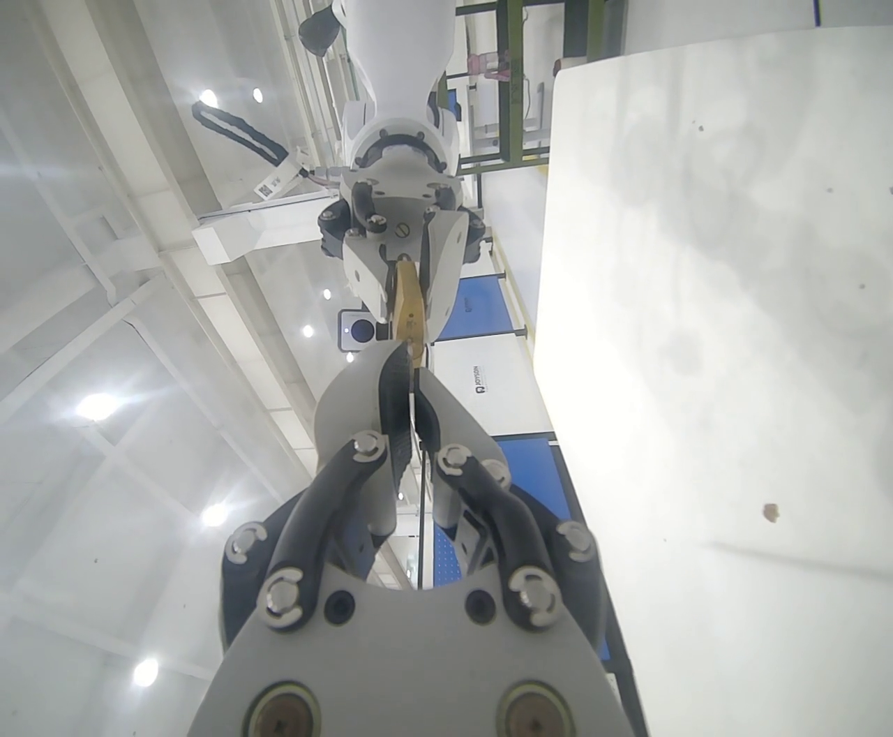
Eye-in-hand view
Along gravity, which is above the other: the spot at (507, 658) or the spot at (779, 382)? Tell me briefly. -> The spot at (507, 658) is higher.
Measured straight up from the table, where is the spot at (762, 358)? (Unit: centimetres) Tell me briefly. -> Its height is 0.0 centimeters.
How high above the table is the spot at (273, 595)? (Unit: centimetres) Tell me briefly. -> It's 22.6 centimeters up.
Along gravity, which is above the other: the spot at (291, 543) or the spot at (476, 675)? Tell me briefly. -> The spot at (291, 543) is higher.
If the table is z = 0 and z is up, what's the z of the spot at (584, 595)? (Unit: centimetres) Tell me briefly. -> Its height is 17.0 centimeters.
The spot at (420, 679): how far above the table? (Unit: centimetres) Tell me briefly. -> It's 20.0 centimeters up.
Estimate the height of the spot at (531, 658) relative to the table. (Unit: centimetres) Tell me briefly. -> It's 18.2 centimeters up.
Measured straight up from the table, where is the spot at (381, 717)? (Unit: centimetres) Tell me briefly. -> It's 20.5 centimeters up.
